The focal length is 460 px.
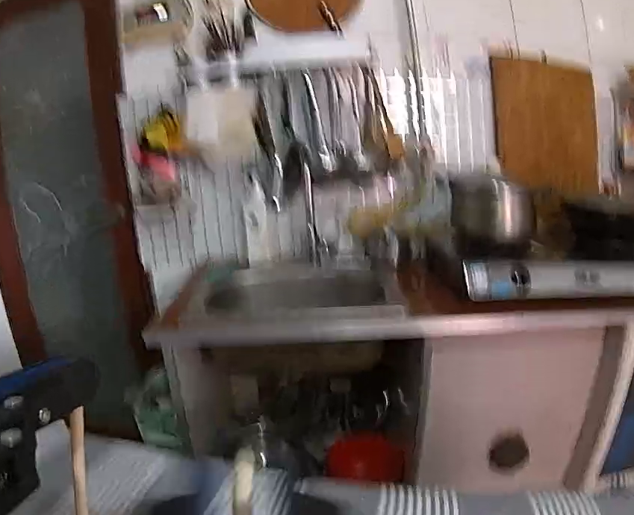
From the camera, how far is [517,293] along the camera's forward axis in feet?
3.335

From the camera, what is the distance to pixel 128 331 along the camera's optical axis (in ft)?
5.124

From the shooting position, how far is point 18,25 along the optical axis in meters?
1.267

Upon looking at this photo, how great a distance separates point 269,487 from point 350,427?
3.282 feet

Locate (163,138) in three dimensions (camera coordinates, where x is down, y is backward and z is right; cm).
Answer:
(-34.4, -120.2, -41.2)

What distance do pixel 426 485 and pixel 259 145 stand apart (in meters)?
1.081

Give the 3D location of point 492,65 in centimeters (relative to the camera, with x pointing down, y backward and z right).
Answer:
(-65.9, -137.1, 60.0)

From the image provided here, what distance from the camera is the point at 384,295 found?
1.124 meters

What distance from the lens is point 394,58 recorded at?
1.370m

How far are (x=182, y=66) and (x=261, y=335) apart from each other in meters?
0.896

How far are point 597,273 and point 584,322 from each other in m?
0.151

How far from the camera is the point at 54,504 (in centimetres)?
41.0

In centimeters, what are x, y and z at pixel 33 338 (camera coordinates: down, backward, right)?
(28.9, -154.9, -111.8)

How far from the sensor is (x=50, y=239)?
4.834 feet

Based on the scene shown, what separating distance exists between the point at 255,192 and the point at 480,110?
798mm

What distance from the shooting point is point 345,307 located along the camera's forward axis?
102.5 centimetres

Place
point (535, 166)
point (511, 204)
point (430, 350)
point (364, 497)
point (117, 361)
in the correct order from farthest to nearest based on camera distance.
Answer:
point (117, 361)
point (535, 166)
point (511, 204)
point (430, 350)
point (364, 497)

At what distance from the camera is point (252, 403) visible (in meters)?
1.612

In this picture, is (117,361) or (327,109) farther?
(117,361)

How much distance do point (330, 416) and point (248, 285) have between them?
21.08 inches

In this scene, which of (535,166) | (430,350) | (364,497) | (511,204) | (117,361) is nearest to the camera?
(364,497)

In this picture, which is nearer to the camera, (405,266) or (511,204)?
(511,204)

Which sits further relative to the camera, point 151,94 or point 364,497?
point 151,94
